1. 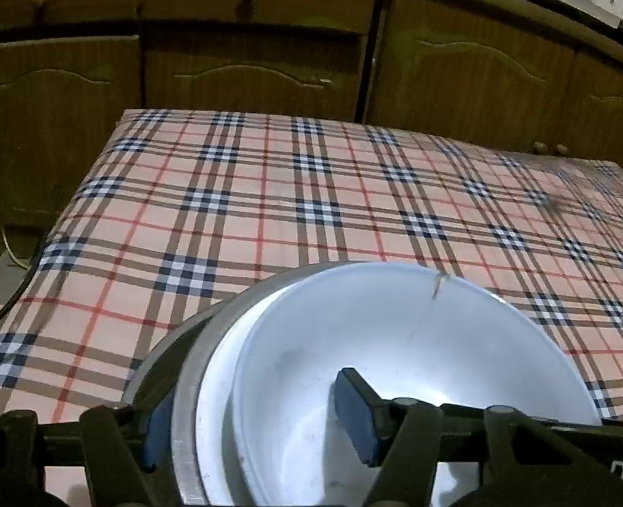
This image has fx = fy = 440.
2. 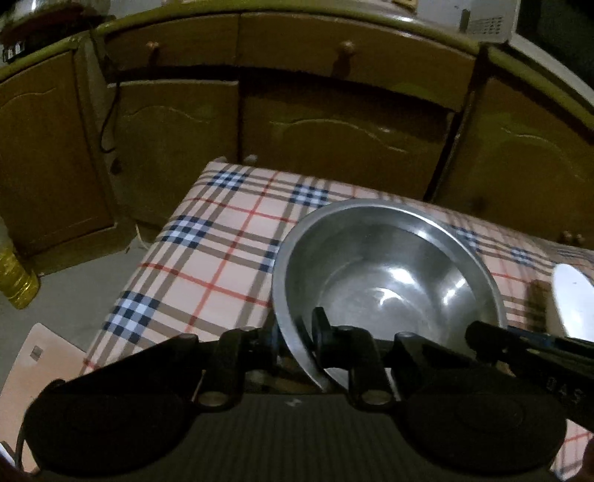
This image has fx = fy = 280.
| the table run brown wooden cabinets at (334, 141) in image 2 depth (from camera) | 46.3 centimeters |
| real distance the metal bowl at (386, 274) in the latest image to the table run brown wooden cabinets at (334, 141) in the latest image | 32.7 centimeters |
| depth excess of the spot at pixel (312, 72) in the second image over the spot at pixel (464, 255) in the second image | 17.1 centimeters |
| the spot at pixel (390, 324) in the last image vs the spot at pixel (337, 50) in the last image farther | the spot at pixel (337, 50) in the last image |
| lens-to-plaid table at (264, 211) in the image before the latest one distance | 38.2 centimeters |
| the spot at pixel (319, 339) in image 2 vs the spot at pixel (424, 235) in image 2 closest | the spot at pixel (319, 339) in image 2 |
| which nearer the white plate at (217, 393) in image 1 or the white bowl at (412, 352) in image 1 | the white plate |
